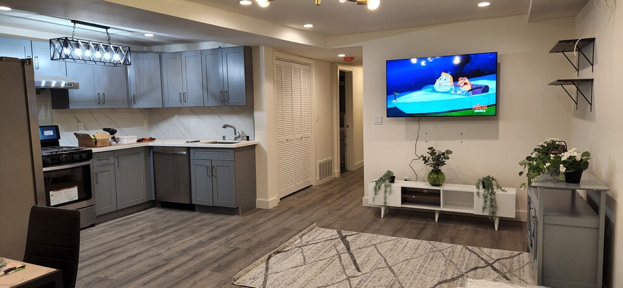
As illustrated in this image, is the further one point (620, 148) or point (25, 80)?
point (25, 80)

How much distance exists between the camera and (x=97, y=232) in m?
4.47

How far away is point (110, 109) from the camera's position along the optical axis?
5.75 meters

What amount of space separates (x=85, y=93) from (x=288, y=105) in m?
2.71

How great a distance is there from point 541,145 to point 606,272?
1070 mm

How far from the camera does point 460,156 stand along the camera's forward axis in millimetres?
4777

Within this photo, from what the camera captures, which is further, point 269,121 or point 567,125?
point 269,121

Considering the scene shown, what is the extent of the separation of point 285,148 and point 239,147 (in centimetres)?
103

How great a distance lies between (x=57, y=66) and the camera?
15.9 ft

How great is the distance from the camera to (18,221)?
3.01m

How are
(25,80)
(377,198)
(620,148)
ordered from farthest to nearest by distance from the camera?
(377,198) → (25,80) → (620,148)

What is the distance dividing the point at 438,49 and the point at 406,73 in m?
0.50

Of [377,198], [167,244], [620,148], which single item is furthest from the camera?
[377,198]

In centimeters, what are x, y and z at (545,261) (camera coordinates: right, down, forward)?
(163, 82, 276)

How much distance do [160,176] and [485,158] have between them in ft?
13.8

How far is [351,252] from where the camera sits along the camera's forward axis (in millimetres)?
3684

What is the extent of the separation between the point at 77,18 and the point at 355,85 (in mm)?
5647

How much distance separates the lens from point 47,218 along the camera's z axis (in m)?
2.06

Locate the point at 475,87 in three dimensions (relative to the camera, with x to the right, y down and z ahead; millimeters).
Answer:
(1829, -627, 4422)

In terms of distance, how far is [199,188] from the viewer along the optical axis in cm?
523

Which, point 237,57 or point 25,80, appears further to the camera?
point 237,57

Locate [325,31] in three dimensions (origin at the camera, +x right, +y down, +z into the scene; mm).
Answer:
(186, -1464, 5188)

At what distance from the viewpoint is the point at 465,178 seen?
477 cm
